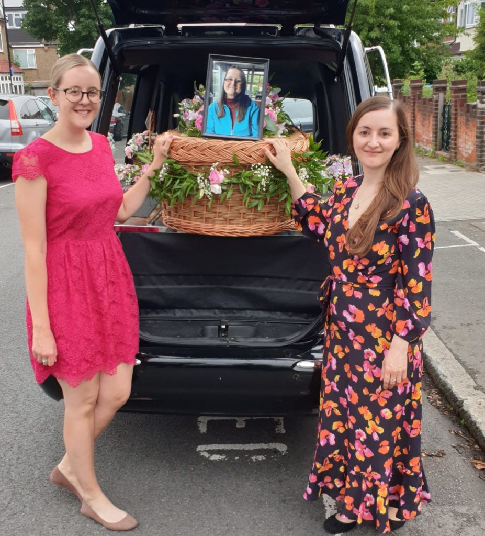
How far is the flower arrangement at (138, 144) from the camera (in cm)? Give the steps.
Edge pixels: (124, 150), (155, 135)
Real size ≈ 19.6 cm
Size in the image = √((155 - 124)² + (150 - 135)²) = 34 px
Focal length ≈ 630 px
Distance = focal length · real size / size in the image = 630 · 19.6 / 34 = 363.2 cm
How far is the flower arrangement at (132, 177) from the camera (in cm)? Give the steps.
Edge pixels: (115, 166), (148, 166)
Real size ≈ 17.9 cm
Size in the image = 148 - 115 = 33 px
Distance = focal length · real size / size in the image = 630 · 17.9 / 33 = 341.7 cm
